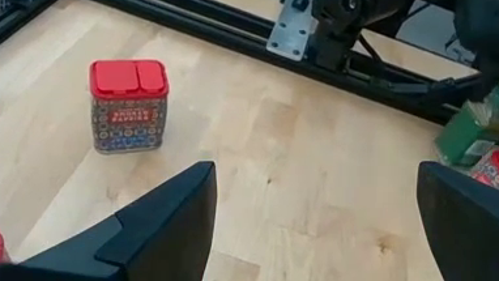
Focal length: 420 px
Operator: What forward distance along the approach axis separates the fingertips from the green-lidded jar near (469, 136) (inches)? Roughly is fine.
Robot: Roughly 13in.
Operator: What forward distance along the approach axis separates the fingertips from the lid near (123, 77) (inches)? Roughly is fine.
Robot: Roughly 10in.
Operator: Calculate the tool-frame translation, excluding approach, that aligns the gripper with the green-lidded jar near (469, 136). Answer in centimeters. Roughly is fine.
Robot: Shift 20cm to the right and 13cm down.
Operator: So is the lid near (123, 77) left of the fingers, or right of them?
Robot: I'd say left.
